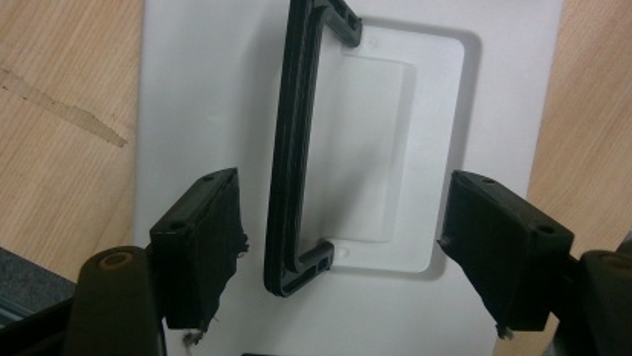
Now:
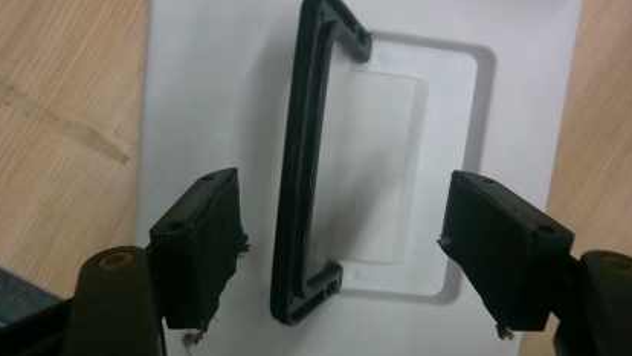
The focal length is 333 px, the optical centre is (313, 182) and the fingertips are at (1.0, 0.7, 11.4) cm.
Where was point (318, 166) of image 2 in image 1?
[309, 148]
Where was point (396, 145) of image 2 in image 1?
[385, 129]
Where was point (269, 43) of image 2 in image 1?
[262, 28]
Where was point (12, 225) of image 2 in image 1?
[13, 207]
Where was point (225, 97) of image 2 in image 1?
[218, 81]
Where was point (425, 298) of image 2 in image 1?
[412, 275]
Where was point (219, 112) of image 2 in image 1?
[213, 96]
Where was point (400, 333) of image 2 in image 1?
[389, 308]
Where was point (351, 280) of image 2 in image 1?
[342, 257]
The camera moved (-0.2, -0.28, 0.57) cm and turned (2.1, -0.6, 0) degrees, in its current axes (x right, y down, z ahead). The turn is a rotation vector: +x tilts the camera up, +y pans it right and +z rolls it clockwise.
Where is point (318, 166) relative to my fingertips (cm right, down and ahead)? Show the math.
Same point in image 1: (309, 148)
Lens distortion: small
Corrected for the turn = (309, 148) rotated by (-2.1, 0.6, 0) degrees = (312, 160)
Shift in x = 312 - 318 = -6 px, too small to triangulate
Depth ~ 14.4 cm
Right of the camera = (x - centre x) * depth / focal length = (318 - 313) * 14.4 / 333 = 0.2 cm
Down from the camera = (y - centre y) * depth / focal length = (166 - 182) * 14.4 / 333 = -0.7 cm
Offset = (right, down, depth) - fingertips = (0.2, -0.7, 14.4) - (1.0, 0.7, 11.4) = (-0.8, -1.4, 3.0) cm
Would closing now pinch that exact spot? no
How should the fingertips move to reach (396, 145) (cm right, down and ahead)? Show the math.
Same point in image 1: (385, 129)
Lens distortion: small
Corrected for the turn = (385, 129) rotated by (-2.1, 0.6, 0) degrees = (388, 141)
Shift in x = 388 - 396 = -8 px, too small to triangulate
Depth ~ 14.4 cm
Right of the camera = (x - centre x) * depth / focal length = (396 - 313) * 14.4 / 333 = 3.6 cm
Down from the camera = (y - centre y) * depth / focal length = (145 - 182) * 14.4 / 333 = -1.6 cm
Offset = (right, down, depth) - fingertips = (3.6, -1.6, 14.4) - (1.0, 0.7, 11.4) = (2.6, -2.3, 3.0) cm
Would closing now pinch that exact spot? no
